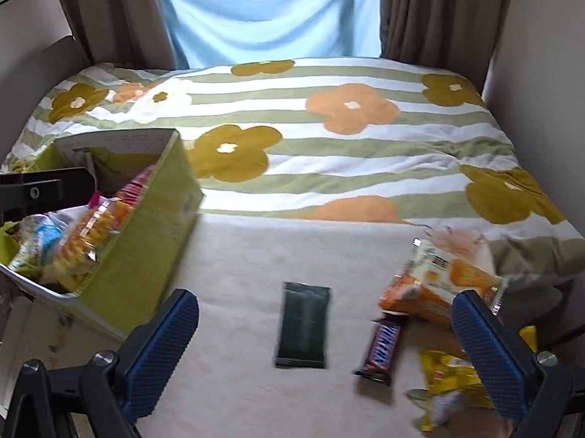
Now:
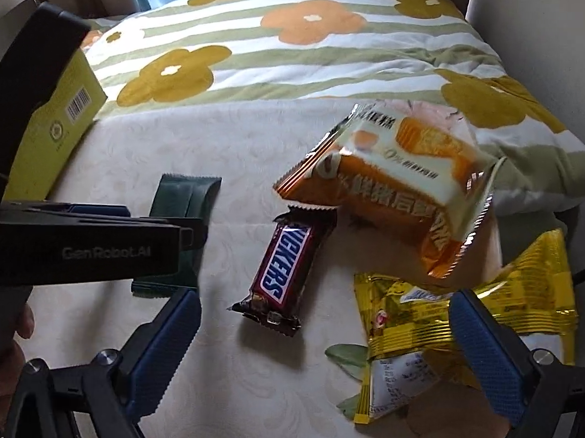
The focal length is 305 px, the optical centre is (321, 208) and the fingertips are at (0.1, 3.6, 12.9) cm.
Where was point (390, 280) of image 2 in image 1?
[441, 353]
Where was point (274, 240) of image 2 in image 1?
[377, 333]
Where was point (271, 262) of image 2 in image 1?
[376, 346]
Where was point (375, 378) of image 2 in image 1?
[434, 406]
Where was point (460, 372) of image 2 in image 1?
[479, 399]
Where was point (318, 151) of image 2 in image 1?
[402, 280]
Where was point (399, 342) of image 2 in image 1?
[448, 386]
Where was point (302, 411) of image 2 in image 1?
[393, 427]
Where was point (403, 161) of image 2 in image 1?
[453, 291]
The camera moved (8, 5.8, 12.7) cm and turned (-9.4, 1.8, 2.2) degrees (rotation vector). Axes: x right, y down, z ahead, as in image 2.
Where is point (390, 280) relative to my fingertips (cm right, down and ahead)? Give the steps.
In image 1: (441, 353)
Lens distortion: too large to triangulate
Depth by eye ≈ 16.9 cm
Right of the camera ≈ 4.0 cm
Down from the camera ≈ 4.1 cm
Offset = (right, down, depth) - fingertips = (4.0, 4.1, 16.9) - (0.1, 3.6, 12.9) = (3.9, 0.5, 4.0) cm
Is that point where the fingertips would close? no
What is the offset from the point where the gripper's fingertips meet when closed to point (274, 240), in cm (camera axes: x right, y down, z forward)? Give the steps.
In image 1: (377, 333)
Lens distortion: too large to triangulate
Depth by eye ≈ 18.1 cm
Right of the camera = (x - centre x) · depth / focal length = (274 - 321) · 18.1 / 305 = -2.8 cm
Down from the camera = (y - centre y) · depth / focal length = (240 - 208) · 18.1 / 305 = 1.9 cm
Offset = (right, down, depth) - fingertips = (-2.8, 1.9, 18.1) - (0.1, 3.6, 12.9) = (-2.9, -1.7, 5.2) cm
Is that point where the fingertips would close? no
